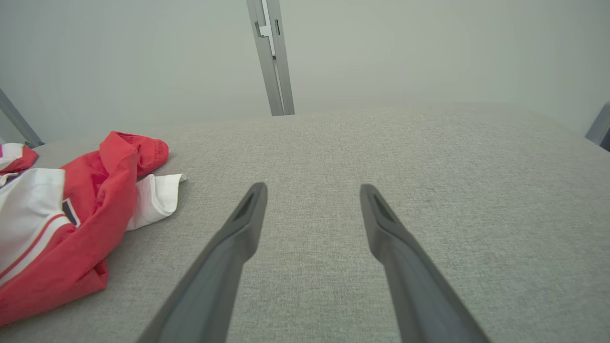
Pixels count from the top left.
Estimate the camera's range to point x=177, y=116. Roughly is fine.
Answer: 78 cm, roughly.
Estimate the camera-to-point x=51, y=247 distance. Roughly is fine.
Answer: 18 cm from the camera.
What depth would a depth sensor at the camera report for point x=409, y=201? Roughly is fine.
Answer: Somewhere near 22 cm.
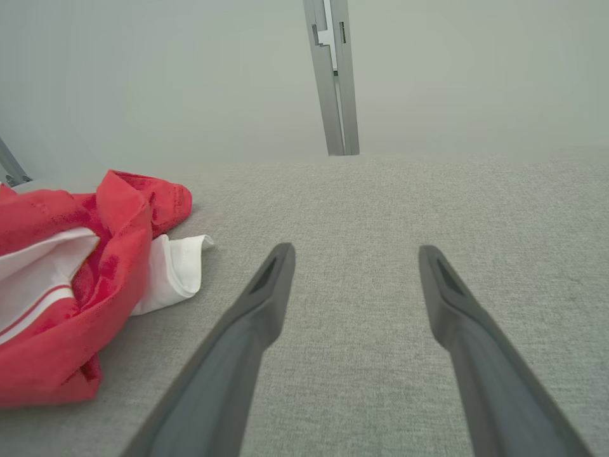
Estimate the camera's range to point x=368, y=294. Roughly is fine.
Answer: 21 cm, roughly.
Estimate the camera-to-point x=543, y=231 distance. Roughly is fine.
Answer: 22 cm from the camera.
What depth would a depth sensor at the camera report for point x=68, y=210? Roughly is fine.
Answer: Somewhere near 22 cm.
